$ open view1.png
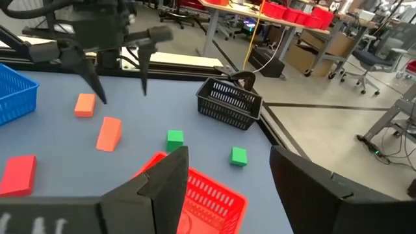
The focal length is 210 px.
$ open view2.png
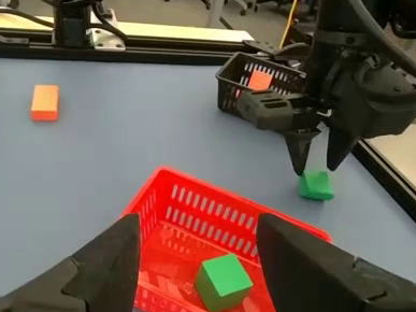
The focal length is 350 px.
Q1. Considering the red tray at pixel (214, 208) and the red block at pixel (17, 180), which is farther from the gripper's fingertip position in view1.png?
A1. red block

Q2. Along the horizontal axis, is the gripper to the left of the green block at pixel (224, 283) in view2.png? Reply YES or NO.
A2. YES

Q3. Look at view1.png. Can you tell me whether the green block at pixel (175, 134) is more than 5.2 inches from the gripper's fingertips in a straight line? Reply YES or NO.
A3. YES

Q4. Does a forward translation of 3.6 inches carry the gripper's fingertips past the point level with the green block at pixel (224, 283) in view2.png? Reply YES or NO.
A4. NO

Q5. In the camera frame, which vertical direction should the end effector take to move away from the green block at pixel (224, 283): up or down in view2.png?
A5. up

